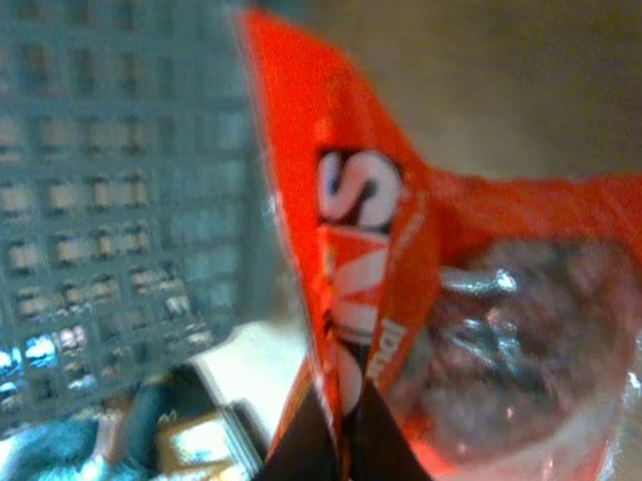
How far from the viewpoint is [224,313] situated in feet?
1.33

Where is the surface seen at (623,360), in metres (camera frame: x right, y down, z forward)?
(0.121, 0.048, 0.166)

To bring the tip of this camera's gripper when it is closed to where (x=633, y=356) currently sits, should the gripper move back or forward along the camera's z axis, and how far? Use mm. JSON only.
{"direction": "forward", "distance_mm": 70}

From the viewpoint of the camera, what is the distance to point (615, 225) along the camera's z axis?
16.2cm

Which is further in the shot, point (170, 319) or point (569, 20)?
point (170, 319)

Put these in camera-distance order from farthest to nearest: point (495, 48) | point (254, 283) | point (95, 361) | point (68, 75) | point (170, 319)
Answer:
point (254, 283) → point (170, 319) → point (95, 361) → point (68, 75) → point (495, 48)

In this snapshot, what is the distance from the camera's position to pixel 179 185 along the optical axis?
31.5cm

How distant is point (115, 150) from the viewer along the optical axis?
27.5 cm

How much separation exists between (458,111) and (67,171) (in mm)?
227

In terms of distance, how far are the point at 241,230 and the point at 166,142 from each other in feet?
0.34

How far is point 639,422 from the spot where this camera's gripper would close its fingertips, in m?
0.15

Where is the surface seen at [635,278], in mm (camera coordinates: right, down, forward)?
(120, 15, 159)

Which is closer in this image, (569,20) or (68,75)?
(569,20)

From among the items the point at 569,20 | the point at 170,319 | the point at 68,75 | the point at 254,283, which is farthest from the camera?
the point at 254,283

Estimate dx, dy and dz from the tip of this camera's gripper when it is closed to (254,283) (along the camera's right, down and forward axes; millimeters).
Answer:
(-66, 7, 321)

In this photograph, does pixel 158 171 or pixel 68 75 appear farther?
pixel 158 171

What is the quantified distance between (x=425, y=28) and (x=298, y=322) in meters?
0.26

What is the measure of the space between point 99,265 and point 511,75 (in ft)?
0.91

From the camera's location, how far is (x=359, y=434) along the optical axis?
6.7 cm

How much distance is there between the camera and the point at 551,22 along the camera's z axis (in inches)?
6.80

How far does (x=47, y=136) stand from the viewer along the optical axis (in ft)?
0.82

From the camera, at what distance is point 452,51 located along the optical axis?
0.21 meters

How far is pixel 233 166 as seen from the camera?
1.104 ft

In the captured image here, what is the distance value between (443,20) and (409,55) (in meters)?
0.03

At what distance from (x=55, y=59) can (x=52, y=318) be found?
0.17m

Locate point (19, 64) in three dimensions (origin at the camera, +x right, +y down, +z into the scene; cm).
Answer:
(-15.4, -9.0, 22.7)

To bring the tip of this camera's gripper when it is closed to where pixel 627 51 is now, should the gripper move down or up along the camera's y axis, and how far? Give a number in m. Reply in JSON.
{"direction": "up", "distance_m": 0.104}
